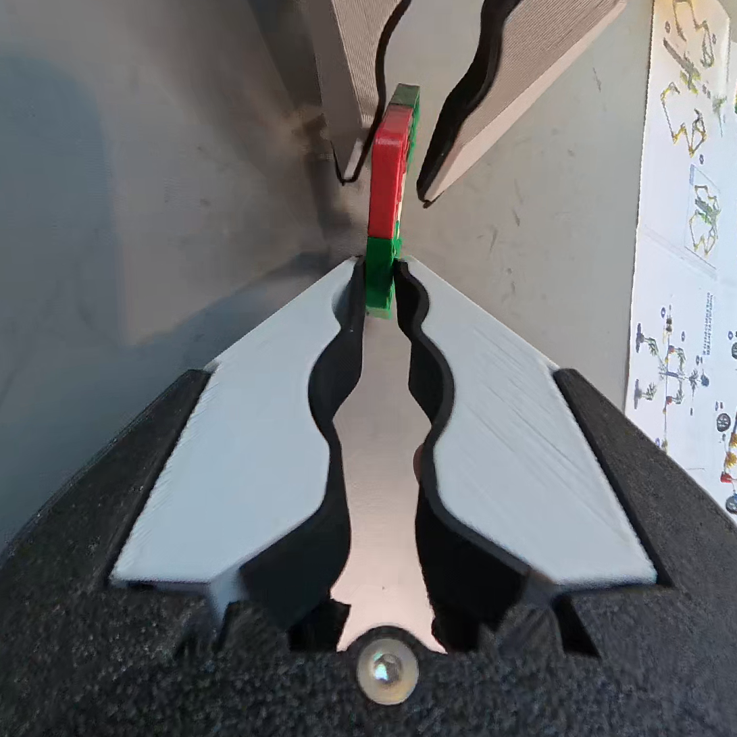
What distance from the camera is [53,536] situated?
72mm

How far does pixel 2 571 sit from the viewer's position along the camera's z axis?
0.068 metres

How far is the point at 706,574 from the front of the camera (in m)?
0.066

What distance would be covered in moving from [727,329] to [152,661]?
1.467 feet

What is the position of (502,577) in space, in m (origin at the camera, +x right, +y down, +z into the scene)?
(0.017, 0.025, 0.068)

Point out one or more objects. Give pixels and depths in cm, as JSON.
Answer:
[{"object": "red connector", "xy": [387, 179], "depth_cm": 11.8}]

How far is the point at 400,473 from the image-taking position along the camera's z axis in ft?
0.584

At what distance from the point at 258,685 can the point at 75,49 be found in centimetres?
11.7

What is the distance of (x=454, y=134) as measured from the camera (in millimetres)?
124

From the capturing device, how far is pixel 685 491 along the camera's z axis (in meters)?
0.075

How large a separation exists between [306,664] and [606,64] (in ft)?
0.976

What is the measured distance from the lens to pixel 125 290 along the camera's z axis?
0.116m

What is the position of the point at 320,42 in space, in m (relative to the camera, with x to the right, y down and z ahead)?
(-0.010, -0.072, 0.114)

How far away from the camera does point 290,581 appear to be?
2.83 inches
